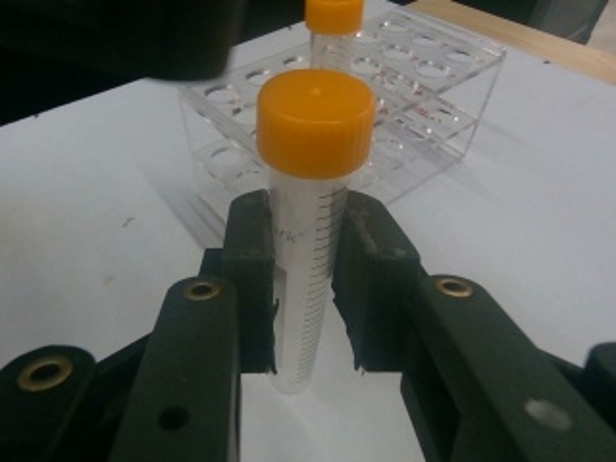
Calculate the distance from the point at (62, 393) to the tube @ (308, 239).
Approximately 4.8 centimeters

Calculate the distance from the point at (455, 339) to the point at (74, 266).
Approximately 21.2 centimeters

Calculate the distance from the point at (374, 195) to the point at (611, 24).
Approximately 255.5 centimeters

